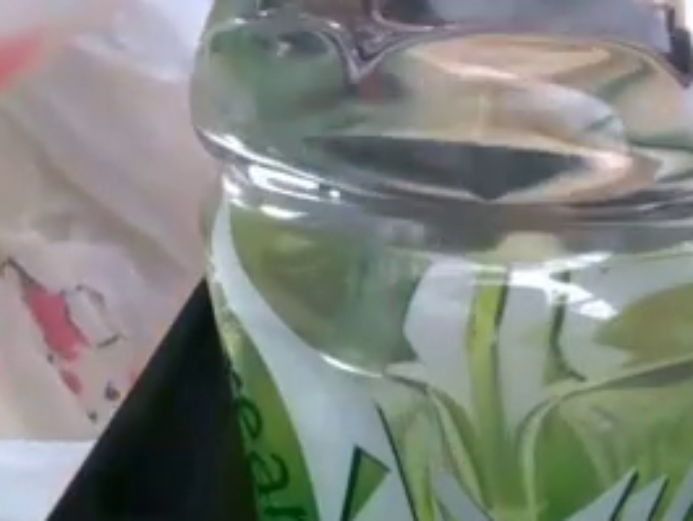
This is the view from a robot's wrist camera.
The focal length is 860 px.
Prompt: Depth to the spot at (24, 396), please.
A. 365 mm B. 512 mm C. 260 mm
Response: A

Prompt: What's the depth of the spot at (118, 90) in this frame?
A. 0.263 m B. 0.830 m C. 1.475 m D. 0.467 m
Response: D

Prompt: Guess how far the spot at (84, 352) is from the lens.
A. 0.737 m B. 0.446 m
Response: B

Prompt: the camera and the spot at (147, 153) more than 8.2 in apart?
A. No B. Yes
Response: B

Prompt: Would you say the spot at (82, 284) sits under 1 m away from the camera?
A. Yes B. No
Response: A

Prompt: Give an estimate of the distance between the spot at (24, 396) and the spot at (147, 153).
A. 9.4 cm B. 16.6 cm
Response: B

